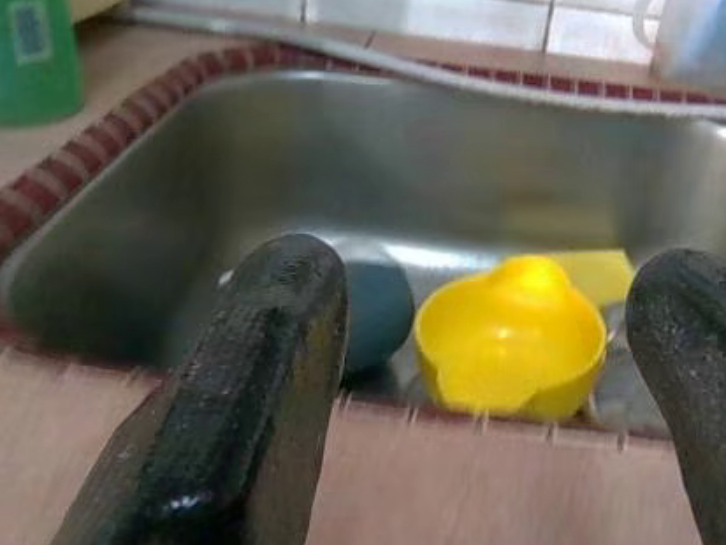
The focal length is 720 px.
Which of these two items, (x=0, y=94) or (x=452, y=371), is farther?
(x=452, y=371)

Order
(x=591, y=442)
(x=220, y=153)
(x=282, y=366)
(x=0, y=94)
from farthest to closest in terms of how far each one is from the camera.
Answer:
1. (x=220, y=153)
2. (x=0, y=94)
3. (x=591, y=442)
4. (x=282, y=366)

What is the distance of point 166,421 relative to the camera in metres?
0.066

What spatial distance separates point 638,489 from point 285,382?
0.448 feet

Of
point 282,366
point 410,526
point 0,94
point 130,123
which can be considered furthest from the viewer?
point 130,123

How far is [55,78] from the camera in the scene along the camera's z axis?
335mm

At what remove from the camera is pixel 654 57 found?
1.575 feet

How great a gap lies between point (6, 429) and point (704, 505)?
0.164 metres

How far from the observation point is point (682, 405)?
8.4 centimetres

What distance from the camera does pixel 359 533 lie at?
163 millimetres

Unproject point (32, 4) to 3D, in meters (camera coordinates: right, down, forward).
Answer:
(-0.141, -0.116, 0.313)

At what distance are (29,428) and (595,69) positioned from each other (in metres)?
0.436

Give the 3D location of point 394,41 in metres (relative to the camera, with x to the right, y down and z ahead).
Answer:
(0.023, -0.171, 0.512)

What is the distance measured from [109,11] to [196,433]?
491mm

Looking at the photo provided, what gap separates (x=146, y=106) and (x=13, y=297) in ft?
0.521

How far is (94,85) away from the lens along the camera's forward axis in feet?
1.282

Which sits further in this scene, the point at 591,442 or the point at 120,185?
the point at 120,185

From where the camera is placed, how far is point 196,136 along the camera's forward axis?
422 millimetres

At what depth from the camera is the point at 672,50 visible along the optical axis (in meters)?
0.462

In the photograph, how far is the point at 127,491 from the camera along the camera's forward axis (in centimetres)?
6.1

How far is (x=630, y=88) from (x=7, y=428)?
0.423m

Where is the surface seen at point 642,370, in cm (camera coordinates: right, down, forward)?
(4.0, 1.4, 10.0)
